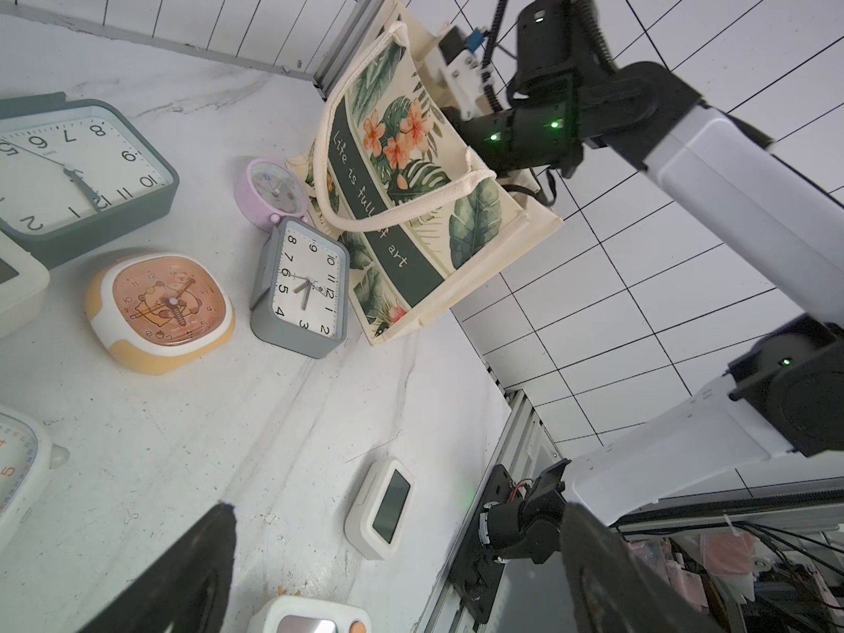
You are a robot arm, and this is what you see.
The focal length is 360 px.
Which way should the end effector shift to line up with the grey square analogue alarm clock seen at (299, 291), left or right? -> left
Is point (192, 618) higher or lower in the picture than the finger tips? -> lower
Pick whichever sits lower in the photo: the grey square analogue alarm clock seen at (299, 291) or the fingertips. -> the fingertips
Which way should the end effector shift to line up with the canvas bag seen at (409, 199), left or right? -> right
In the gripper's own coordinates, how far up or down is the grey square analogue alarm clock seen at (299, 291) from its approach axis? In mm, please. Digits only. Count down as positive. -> 66
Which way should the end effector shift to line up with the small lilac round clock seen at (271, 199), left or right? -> left
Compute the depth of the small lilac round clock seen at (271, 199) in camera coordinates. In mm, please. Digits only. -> 432
